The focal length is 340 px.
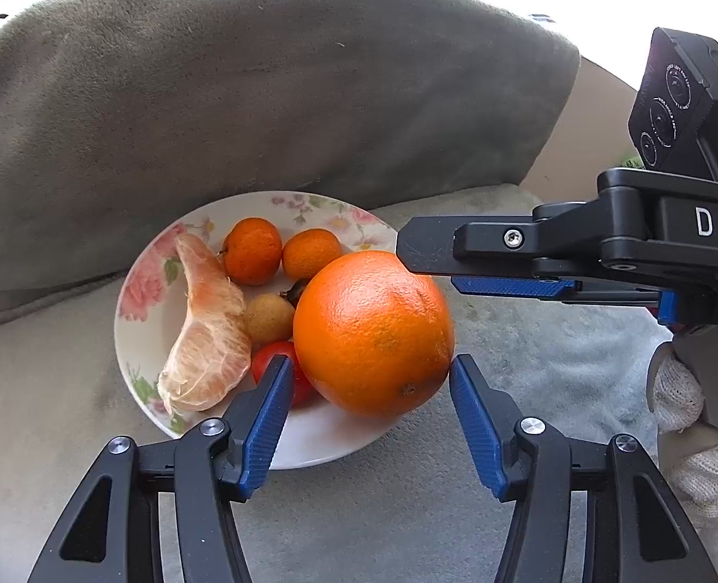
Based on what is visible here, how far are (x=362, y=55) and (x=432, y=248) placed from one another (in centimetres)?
14.9

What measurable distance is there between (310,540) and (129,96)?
0.742 ft

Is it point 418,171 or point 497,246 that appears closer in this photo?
point 497,246

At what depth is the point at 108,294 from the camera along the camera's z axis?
185 mm

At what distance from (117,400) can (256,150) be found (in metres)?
0.172

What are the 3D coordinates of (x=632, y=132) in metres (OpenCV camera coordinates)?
(0.147, -0.084, 0.120)

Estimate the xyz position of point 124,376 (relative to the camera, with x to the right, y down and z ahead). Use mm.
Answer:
(-109, 41, 124)

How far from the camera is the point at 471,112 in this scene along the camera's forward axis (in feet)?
0.779

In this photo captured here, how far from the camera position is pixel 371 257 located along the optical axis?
0.126 meters

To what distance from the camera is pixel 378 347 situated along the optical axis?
0.340 feet

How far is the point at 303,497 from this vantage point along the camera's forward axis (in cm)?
13.4

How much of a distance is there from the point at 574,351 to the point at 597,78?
1.131 ft

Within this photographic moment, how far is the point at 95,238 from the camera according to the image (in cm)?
16.4

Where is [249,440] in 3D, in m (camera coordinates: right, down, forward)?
(-0.027, 0.037, 0.075)

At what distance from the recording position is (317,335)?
11.3 centimetres

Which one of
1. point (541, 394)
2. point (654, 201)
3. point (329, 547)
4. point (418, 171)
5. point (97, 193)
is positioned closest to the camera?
point (654, 201)

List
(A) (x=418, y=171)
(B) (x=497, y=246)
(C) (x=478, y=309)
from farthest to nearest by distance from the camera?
1. (A) (x=418, y=171)
2. (C) (x=478, y=309)
3. (B) (x=497, y=246)

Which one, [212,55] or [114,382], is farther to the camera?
[114,382]

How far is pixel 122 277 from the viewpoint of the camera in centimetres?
19.6

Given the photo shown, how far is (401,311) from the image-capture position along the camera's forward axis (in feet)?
0.353

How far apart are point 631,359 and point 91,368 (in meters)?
0.381

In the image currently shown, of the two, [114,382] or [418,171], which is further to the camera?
[418,171]

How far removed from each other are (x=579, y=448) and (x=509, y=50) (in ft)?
0.909
